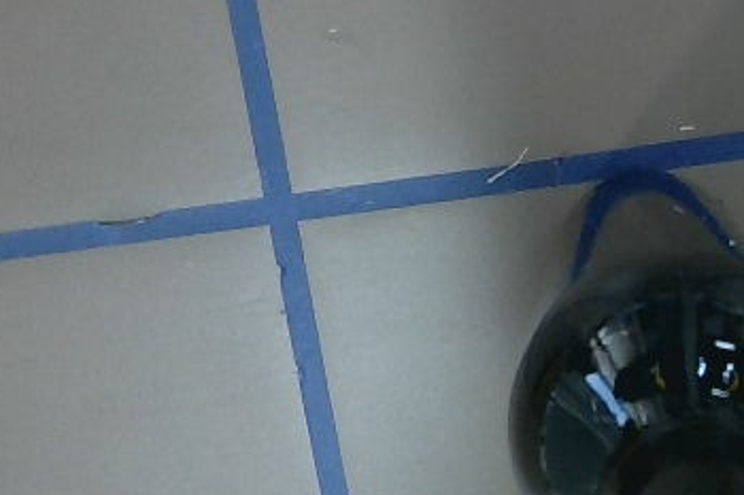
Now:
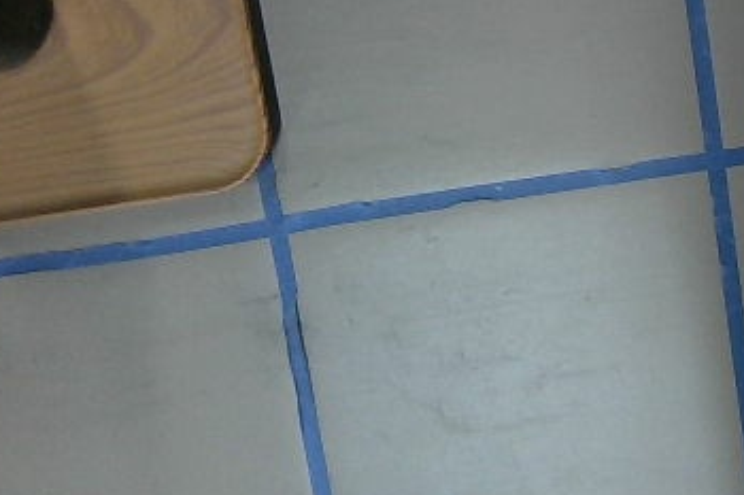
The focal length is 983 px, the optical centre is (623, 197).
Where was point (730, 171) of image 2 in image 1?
[303, 224]
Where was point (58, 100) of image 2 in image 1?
out of view
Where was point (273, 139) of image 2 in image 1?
out of view
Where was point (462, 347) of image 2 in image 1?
out of view
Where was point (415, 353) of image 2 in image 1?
out of view
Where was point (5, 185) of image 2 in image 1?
out of view
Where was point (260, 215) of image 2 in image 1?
out of view
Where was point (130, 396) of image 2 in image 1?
out of view
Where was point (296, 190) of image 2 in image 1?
out of view
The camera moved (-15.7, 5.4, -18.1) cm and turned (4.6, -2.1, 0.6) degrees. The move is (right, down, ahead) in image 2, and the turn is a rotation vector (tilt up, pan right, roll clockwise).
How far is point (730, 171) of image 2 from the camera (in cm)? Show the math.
In image 1: (303, 224)
Lens distortion: small
Corrected for the turn = (303, 224) rotated by (-4.6, 2.1, -0.6) degrees = (341, 306)
Shift in x = 341 - 730 = -389 px
Pixels from centre = 341 - 623 = -282 px
Depth = (focal length · move right - pixels from centre · move ahead) / shift = (983 · (-15.7) - (-282) · (-18.1)) / (-389) = (-15433.1 - 5104.2) / (-389) = -20537.3 / (-389) = 52.8 cm
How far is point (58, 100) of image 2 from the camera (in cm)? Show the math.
In image 1: out of view, so can't triangulate
Estimated depth ≈ 53.0 cm
